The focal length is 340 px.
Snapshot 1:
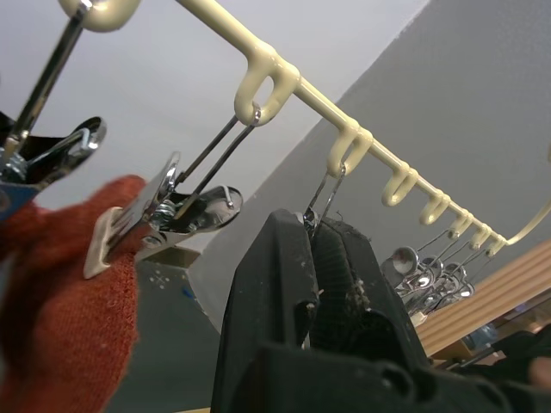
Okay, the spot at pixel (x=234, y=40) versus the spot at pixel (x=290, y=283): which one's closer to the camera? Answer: The spot at pixel (x=290, y=283).
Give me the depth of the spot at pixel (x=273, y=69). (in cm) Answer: 12.0 centimetres.
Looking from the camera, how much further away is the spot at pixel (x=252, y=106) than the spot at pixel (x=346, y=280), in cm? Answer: 5.6 centimetres.
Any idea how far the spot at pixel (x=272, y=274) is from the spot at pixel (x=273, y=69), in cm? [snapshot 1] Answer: 8.0 centimetres.
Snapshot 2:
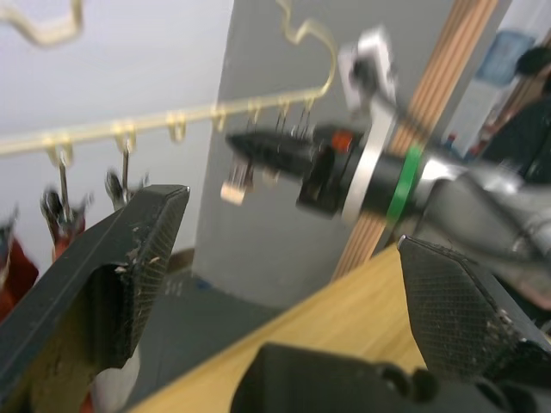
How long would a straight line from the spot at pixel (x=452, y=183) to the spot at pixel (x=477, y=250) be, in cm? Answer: 4.5 centimetres.
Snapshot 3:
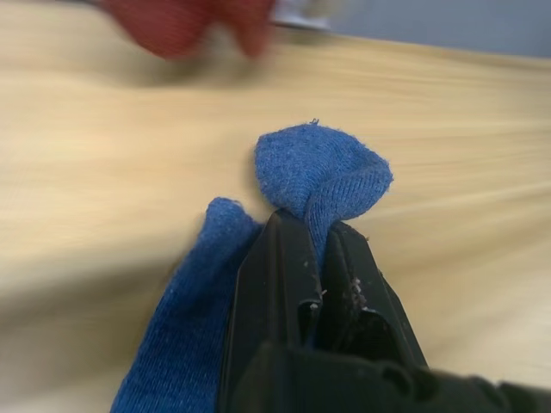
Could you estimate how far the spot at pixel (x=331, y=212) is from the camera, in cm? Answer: 8.7 centimetres.
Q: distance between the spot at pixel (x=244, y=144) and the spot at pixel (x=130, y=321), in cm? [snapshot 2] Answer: 18.5 centimetres.
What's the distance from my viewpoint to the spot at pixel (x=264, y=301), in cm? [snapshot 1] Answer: 6.6 centimetres.
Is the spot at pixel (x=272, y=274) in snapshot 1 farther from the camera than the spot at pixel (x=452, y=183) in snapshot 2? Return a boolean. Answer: False
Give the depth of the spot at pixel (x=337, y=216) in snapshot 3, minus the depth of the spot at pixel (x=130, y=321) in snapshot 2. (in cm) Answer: 2.4 centimetres.
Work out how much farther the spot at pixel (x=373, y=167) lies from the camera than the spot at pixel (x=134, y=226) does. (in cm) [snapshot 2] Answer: 14.8 centimetres.
